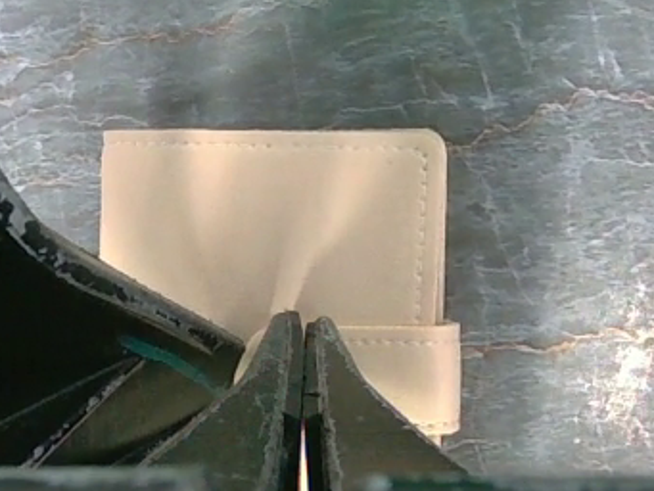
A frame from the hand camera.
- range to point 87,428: 116 mm.
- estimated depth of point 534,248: 161 mm.
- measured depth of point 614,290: 157 mm.
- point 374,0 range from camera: 167 mm.
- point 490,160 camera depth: 162 mm.
